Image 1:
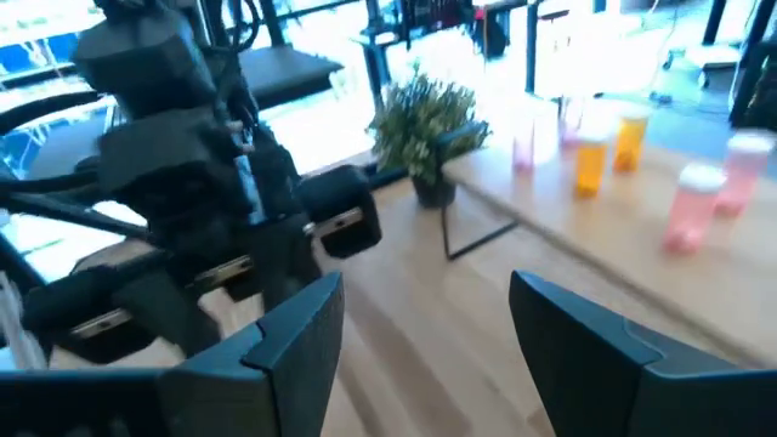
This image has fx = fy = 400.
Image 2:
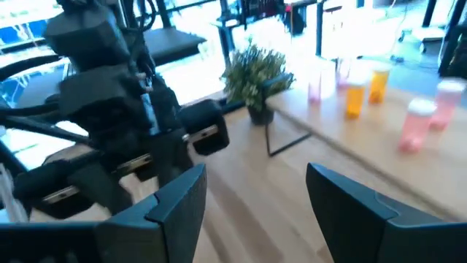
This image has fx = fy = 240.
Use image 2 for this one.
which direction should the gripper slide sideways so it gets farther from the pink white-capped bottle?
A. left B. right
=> A.
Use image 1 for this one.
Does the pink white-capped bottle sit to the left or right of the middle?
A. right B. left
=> A.
